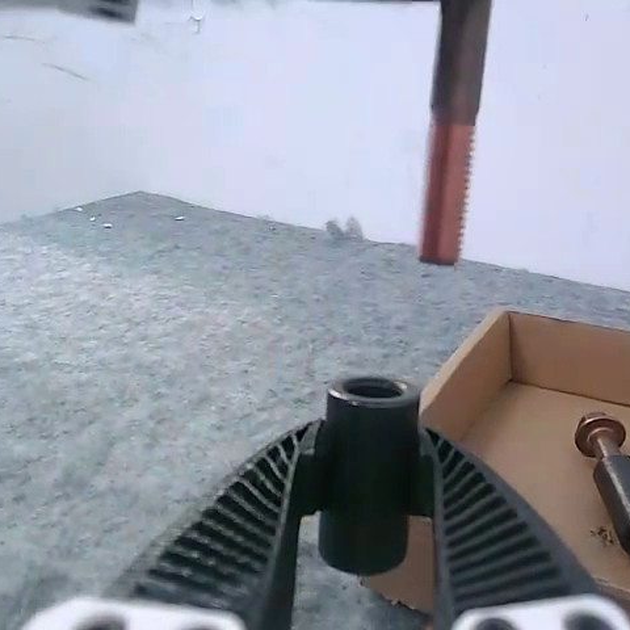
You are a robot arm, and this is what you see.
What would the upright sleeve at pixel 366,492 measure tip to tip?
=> 3.9 cm
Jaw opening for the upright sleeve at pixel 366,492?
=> 1.9 cm
